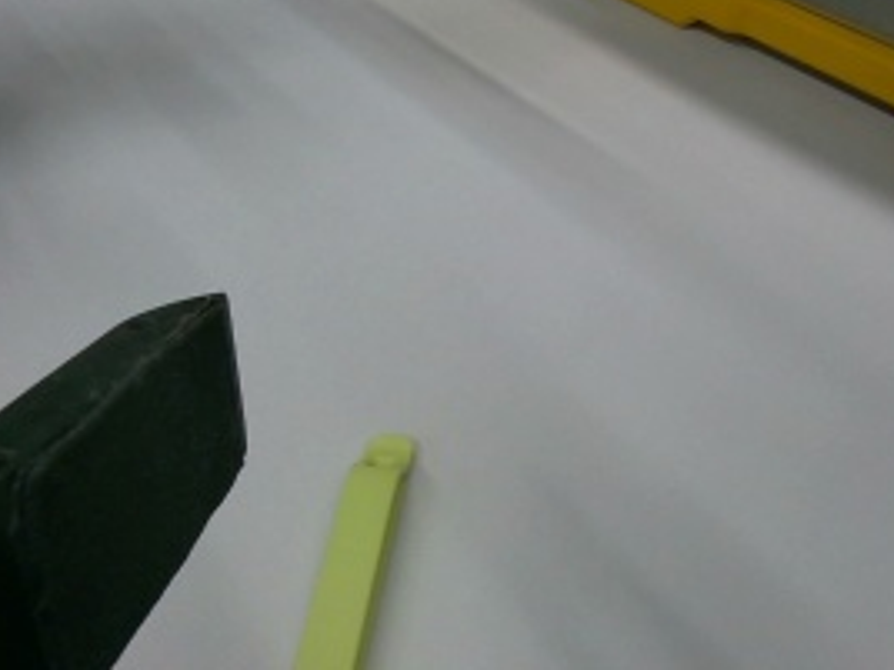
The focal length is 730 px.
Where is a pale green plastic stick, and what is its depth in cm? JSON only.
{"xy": [368, 511], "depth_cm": 17.6}
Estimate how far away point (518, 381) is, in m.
0.208
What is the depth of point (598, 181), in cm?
26.4
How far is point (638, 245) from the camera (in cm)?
24.2
